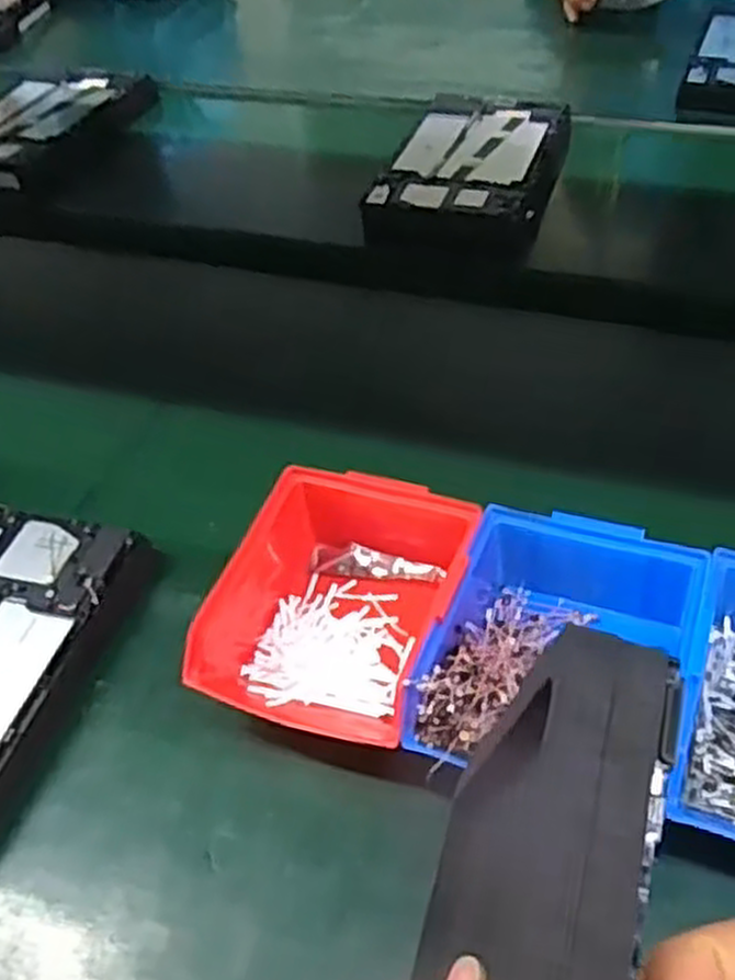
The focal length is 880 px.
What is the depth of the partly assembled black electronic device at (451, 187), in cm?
87.4
